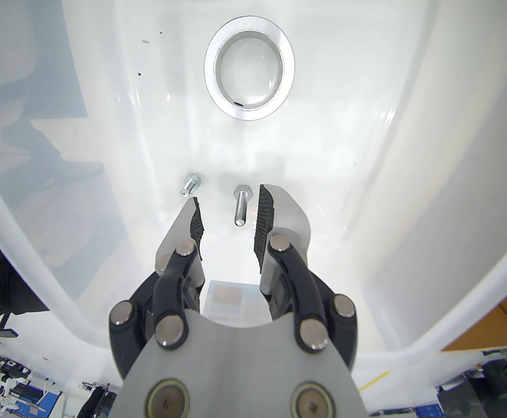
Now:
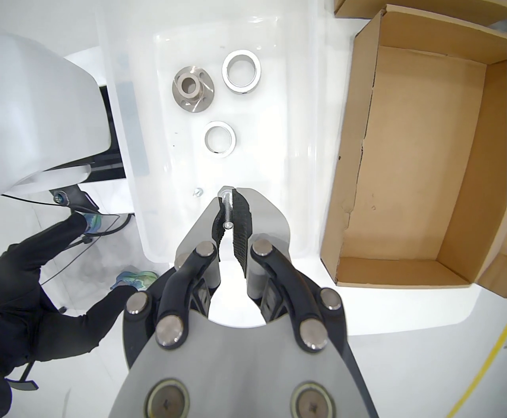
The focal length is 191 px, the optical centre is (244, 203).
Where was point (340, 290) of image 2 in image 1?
[375, 322]
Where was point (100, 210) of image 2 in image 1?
[61, 156]
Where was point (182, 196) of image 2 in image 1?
[162, 183]
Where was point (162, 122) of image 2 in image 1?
[114, 10]
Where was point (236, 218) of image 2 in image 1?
moved
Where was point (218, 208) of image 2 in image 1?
moved
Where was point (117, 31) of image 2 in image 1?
out of view
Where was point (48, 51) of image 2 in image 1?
out of view
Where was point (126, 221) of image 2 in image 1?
hidden
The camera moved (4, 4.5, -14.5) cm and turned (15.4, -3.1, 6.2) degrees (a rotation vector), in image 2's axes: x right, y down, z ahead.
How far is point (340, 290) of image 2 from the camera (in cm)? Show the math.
Match in image 1: (375, 322)
Lens distortion: too large to triangulate
Estimated depth: about 33.3 cm
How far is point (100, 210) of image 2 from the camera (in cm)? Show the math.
Match in image 1: (61, 156)
Lens distortion: too large to triangulate
Estimated depth: about 75.8 cm
